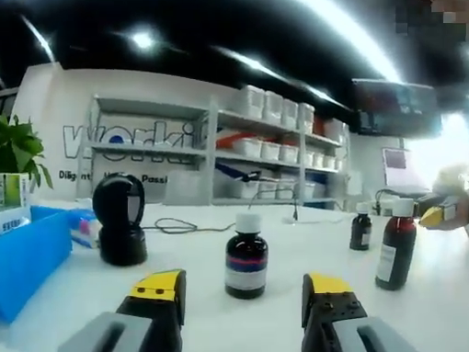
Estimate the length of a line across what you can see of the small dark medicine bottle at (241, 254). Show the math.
Physical size ≈ 4.4 cm
Endpoints: (225, 254), (267, 256)
Size in the image = sqrt((267 - 225)^2 + (256 - 254)^2) = 42 px
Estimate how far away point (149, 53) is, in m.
2.133
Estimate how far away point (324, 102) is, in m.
3.627
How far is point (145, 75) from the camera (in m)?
2.229
